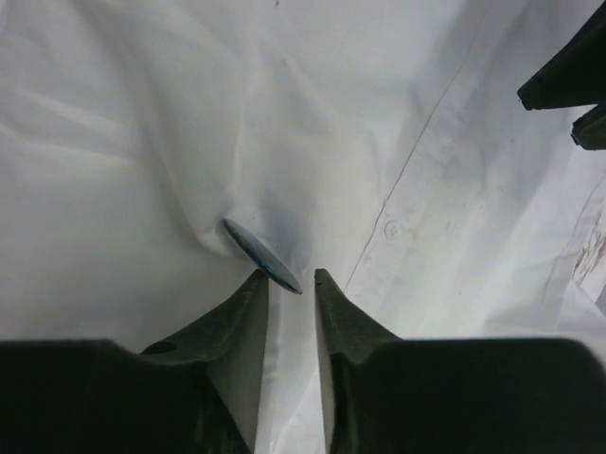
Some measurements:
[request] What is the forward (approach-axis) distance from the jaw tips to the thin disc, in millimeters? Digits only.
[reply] 10
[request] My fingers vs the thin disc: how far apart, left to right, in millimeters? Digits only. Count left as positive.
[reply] 14
